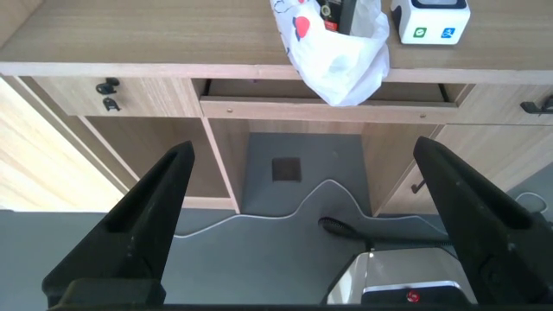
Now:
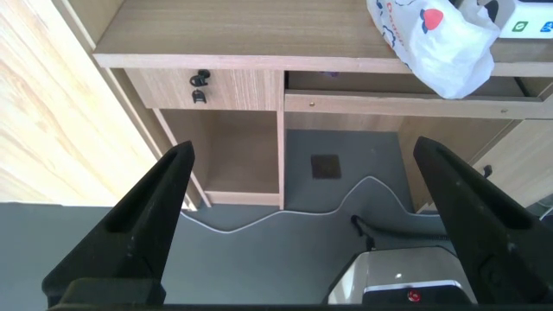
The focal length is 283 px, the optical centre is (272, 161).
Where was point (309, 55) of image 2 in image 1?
[207, 63]
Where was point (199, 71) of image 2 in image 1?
[106, 79]
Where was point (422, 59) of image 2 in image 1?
[302, 66]
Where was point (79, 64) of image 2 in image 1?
out of view
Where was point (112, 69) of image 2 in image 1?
[22, 77]
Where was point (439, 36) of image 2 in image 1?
[311, 44]
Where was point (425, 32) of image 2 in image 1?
[298, 39]
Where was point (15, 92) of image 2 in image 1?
out of view
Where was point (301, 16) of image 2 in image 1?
[211, 23]
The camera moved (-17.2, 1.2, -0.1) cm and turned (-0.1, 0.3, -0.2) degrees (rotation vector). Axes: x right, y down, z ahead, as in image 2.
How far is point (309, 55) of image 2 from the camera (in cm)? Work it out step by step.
Same point in image 1: (207, 63)
Lens distortion: small
Corrected for the turn = (207, 63) rotated by (0.1, -0.3, 0.2) degrees = (206, 62)
Disparity in x = 206 - 309 = -103 px
Pixels from centre = 206 - 272 = -66 px
Depth = (focal length * move right - pixels from centre * move ahead) / disparity = (283 * (-17.2) - (-66) * (-0.1)) / (-103) = (-4867.6 - 6.6) / (-103) = -4874.2 / (-103) = 47.3 cm
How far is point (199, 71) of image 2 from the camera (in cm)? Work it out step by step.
Same point in image 1: (106, 79)
Lens distortion: small
Corrected for the turn = (106, 79) rotated by (0.1, -0.3, 0.2) degrees = (104, 78)
Disparity in x = 104 - 199 = -95 px
Pixels from centre = 104 - 272 = -168 px
Depth = (focal length * move right - pixels from centre * move ahead) / disparity = (283 * (-17.2) - (-168) * (-0.1)) / (-95) = (-4867.6 - 16.8) / (-95) = -4884.4 / (-95) = 51.4 cm
